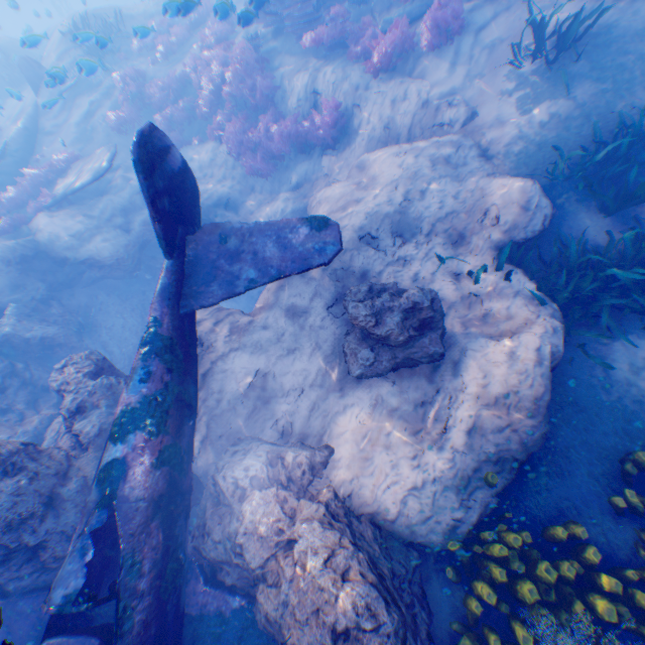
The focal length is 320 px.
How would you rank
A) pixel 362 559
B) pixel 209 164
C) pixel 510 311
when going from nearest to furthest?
pixel 362 559, pixel 510 311, pixel 209 164

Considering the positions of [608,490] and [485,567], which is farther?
[608,490]

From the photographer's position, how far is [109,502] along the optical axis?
3672 mm

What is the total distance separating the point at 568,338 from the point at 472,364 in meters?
1.97

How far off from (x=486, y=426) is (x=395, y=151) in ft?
22.0

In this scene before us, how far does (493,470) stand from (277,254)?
4.11 m

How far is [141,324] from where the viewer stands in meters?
13.0

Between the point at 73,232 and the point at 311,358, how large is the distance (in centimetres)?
1070

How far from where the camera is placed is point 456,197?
22.1 ft

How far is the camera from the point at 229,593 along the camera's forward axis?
423cm

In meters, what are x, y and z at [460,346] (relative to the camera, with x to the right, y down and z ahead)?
(2.08, 0.36, 4.88)

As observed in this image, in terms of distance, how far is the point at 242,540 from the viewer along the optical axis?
3670mm

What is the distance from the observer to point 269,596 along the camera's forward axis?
11.2 feet

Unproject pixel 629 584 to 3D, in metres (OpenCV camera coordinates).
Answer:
(3.22, 2.74, 3.38)

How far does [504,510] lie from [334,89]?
37.9ft

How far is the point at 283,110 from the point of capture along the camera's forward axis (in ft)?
37.3

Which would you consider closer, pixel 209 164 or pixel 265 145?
pixel 265 145

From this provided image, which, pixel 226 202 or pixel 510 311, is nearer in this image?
pixel 510 311

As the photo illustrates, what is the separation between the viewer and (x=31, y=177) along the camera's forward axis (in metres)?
12.6

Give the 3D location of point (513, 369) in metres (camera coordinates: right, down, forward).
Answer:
(2.49, 0.61, 4.20)

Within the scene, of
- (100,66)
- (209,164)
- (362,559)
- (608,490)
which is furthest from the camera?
(209,164)

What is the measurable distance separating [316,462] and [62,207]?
46.0 ft

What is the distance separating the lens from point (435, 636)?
368cm
